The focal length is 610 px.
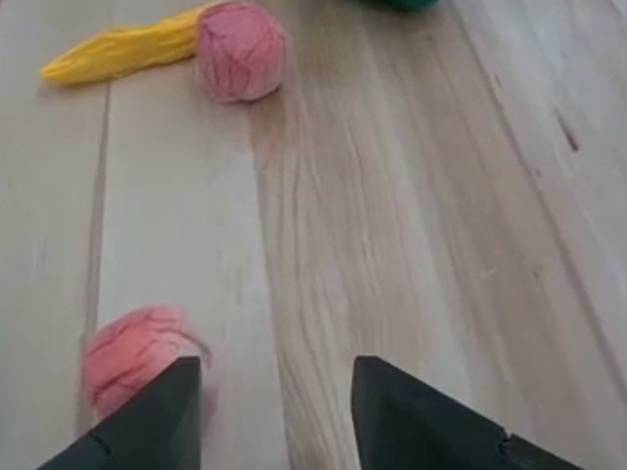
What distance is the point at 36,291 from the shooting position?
149 millimetres

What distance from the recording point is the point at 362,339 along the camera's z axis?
15.0cm

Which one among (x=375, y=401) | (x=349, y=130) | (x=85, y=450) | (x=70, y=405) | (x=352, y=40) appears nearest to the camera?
(x=85, y=450)

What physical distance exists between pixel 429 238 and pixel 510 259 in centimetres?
2.1

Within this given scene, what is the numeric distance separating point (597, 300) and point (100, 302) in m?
0.125

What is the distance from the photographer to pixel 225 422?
135 mm

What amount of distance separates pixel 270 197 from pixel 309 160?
0.018m

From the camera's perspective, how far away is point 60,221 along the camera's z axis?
16.3 cm

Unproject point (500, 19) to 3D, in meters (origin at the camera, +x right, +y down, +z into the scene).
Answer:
(0.063, -0.074, 0.227)

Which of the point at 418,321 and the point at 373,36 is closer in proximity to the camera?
the point at 418,321

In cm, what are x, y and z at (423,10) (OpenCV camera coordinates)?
(3.8, -7.9, 22.8)

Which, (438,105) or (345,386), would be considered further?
(438,105)

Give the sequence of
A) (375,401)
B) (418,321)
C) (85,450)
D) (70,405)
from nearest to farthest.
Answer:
(85,450), (375,401), (70,405), (418,321)

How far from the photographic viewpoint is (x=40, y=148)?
178mm

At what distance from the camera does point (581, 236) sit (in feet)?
0.570

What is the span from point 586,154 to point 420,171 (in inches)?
1.95

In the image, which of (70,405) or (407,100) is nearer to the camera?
(70,405)

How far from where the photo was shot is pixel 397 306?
157 millimetres

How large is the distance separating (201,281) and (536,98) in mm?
122

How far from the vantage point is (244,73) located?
0.600ft

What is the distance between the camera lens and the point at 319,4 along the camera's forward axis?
0.228m

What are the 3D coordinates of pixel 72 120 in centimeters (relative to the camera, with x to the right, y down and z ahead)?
(-7.6, -3.6, 18.6)
